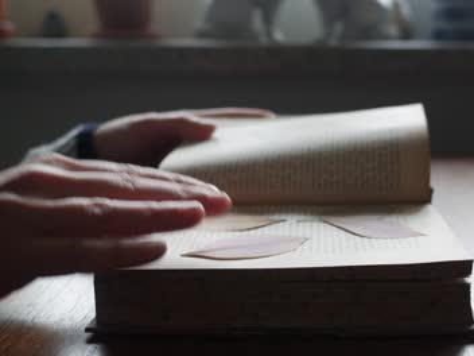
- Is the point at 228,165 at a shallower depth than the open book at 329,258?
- Nope
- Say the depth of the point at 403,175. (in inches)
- Roughly 31 in
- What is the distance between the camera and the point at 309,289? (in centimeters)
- Roughly 61 cm
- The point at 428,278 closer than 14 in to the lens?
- Nope
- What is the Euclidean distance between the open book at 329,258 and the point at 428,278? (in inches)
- Roughly 2 in
